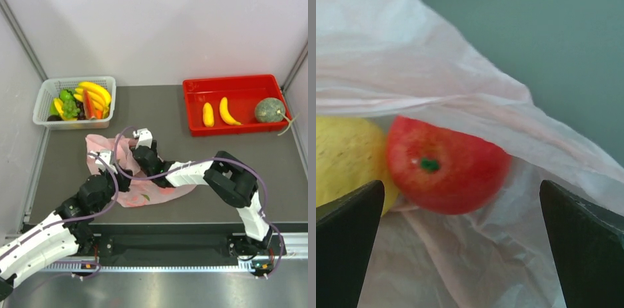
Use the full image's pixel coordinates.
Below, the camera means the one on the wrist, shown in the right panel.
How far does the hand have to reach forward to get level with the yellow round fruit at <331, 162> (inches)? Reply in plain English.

In the gripper's forward direction, the gap from the tips to the yellow round fruit at <331, 162> measures 0.3 in.

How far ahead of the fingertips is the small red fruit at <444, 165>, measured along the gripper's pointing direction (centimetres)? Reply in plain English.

The remaining forward travel before the fingers are even with the small red fruit at <444, 165> is 0.6 cm.

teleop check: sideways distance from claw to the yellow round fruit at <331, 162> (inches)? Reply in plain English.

Measured left/right from the fingertips, the yellow round fruit at <331, 162> sits 2.9 in left.

